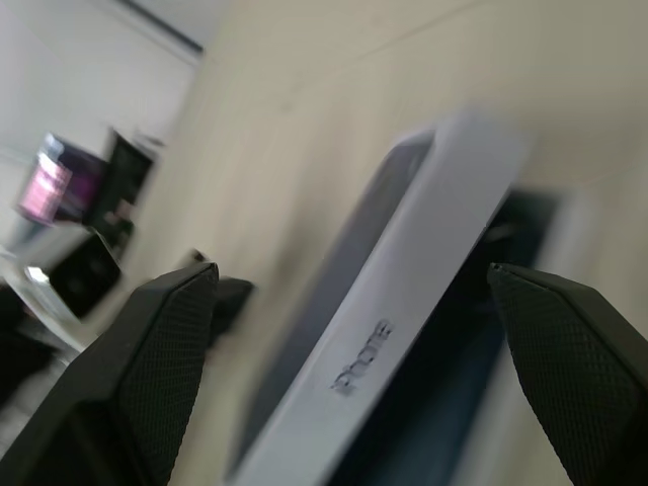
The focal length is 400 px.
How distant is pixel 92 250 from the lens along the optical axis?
0.233 m

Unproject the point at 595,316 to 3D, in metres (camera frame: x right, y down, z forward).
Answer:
(0.048, 0.013, 0.068)

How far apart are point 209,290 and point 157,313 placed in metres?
0.026

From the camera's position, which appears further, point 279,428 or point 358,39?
point 358,39

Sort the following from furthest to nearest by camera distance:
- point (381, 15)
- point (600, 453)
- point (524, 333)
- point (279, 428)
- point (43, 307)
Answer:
point (381, 15)
point (43, 307)
point (279, 428)
point (524, 333)
point (600, 453)

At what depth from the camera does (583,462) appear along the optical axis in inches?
2.59

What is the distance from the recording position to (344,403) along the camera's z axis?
124 mm

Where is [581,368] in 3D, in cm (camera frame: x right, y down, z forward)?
(4.4, 2.1, 6.7)

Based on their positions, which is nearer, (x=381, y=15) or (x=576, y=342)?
(x=576, y=342)

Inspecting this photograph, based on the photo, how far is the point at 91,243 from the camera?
23.4 cm

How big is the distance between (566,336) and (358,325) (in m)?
0.061

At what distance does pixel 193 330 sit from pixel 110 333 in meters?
0.020

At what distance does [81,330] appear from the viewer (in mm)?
226

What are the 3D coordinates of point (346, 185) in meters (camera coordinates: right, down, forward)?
(0.018, -0.035, 0.252)

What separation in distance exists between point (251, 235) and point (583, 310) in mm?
289

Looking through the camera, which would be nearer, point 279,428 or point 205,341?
point 205,341

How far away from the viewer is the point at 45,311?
0.710 feet

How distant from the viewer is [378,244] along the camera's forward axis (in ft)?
0.413

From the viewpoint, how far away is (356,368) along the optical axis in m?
0.123

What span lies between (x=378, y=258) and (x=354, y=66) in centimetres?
21.8

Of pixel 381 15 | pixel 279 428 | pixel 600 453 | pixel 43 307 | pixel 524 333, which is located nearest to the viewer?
pixel 600 453

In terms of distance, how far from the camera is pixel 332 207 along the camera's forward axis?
0.256m
